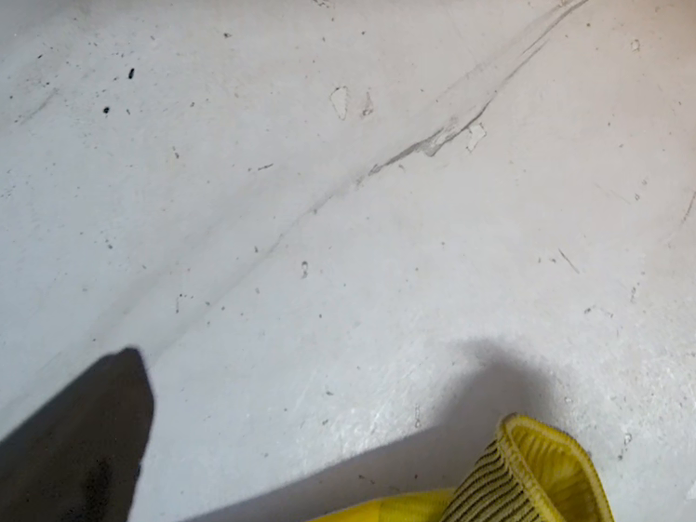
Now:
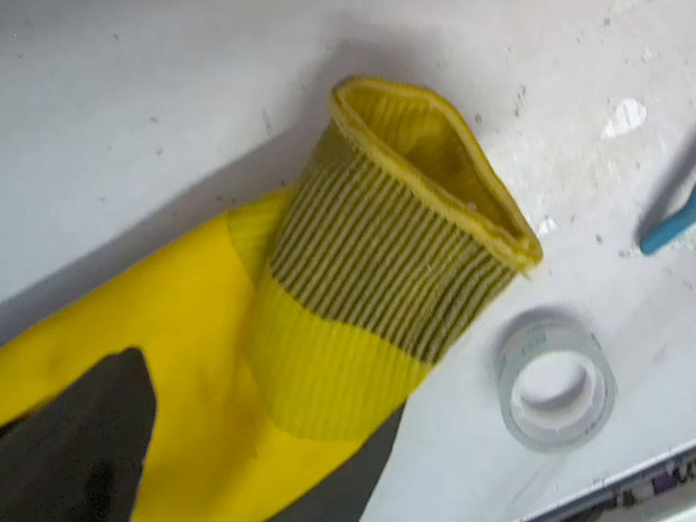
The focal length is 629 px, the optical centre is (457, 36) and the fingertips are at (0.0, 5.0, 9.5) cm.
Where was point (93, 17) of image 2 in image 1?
[307, 296]
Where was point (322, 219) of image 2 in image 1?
out of view
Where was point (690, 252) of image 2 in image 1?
out of view
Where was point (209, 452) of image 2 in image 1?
out of view
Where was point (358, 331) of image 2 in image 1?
out of view
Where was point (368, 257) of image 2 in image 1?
out of view
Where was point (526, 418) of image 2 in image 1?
out of view
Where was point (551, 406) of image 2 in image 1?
out of view
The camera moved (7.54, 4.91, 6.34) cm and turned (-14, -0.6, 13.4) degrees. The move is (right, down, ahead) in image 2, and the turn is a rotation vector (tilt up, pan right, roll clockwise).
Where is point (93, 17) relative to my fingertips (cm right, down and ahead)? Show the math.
Same point in image 1: (307, 296)
Lens distortion: small
Without the rotation = (307, 296) rotated by (14, 0.6, -13.4) degrees = (367, 155)
Disparity in x = 367 − 93 = 274 px
Pixels from centre = 367 − 457 = -90 px
Depth = (focal length × move right − pixels from centre × move ahead) / disparity = (629 × 7.54 − (-90) × 6.34) / 274 = (4742.66 − (-570.6)) / 274 = 5313.26 / 274 = 19.4 cm
Right of the camera = (x − centre x) × depth / focal length = (93 − 457) × 19.4 / 629 = -11.2 cm
Down from the camera = (y − centre y) × depth / focal length = (17 − 36) × 19.4 / 629 = -0.6 cm
Offset = (right, down, depth) − fingertips = (-11.2, -0.6, 19.4) − (0.0, 5.0, 9.5) = (-11.2, -5.6, 9.9) cm
Would the fingertips close on that exact spot? no
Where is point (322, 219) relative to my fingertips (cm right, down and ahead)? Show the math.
Same point in image 1: out of view, so can't triangulate
Estimated depth ≈ 17.4 cm
Right of the camera ≈ -3.7 cm
Down from the camera ≈ 4.7 cm
Offset = (right, down, depth) − fingertips = (-3.7, 4.7, 17.4) − (0.0, 5.0, 9.5) = (-3.7, -0.3, 7.9) cm
Would the fingertips close on that exact spot? no
